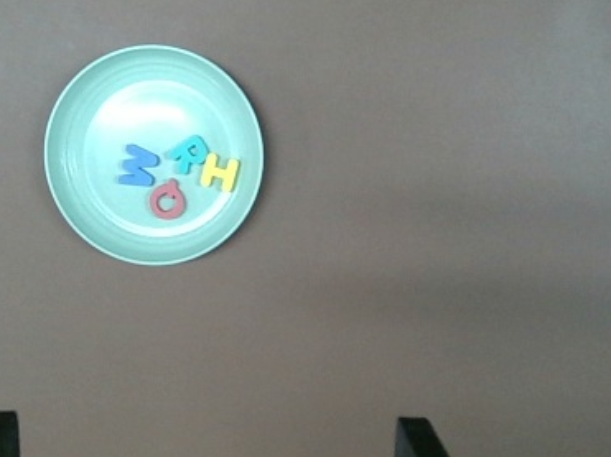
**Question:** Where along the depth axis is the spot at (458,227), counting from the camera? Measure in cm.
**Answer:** around 62.2 cm

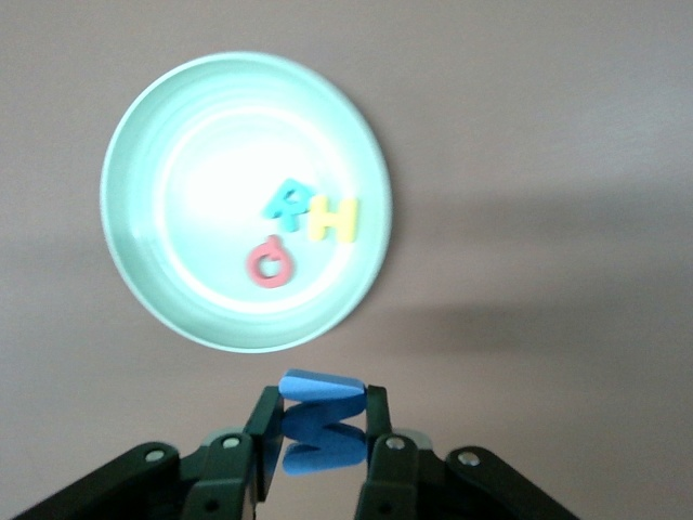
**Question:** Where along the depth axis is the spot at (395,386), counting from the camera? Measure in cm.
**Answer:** around 31.6 cm

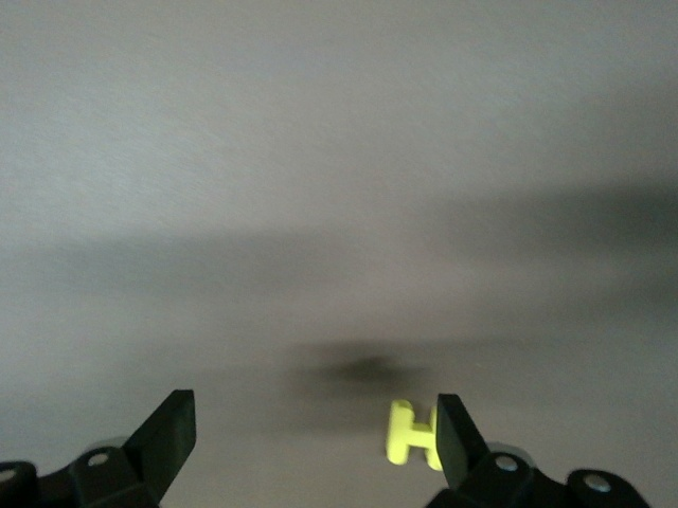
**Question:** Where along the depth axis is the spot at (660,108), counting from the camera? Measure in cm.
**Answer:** around 17.6 cm

